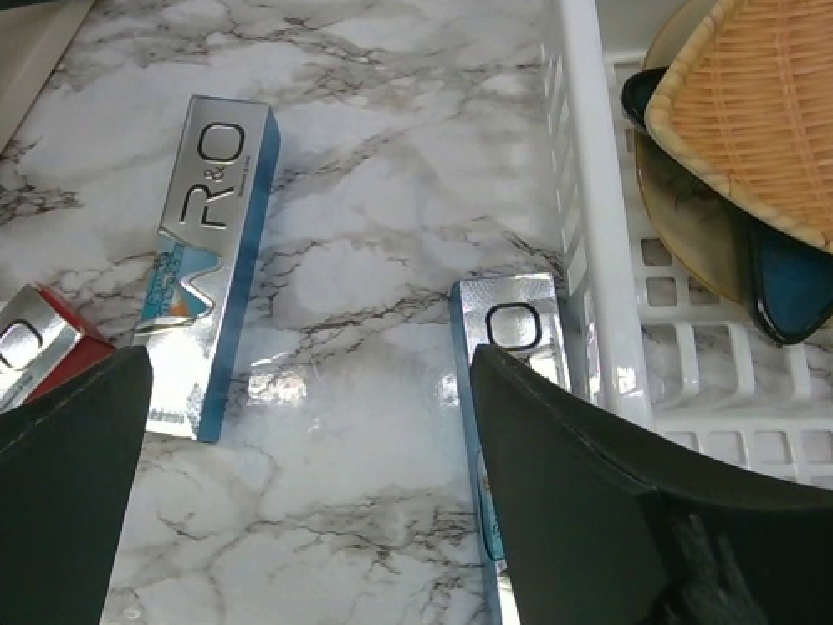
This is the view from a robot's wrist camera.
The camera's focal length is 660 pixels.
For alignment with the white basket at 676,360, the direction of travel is right.
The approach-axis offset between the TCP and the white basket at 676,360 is 10.0 centimetres.
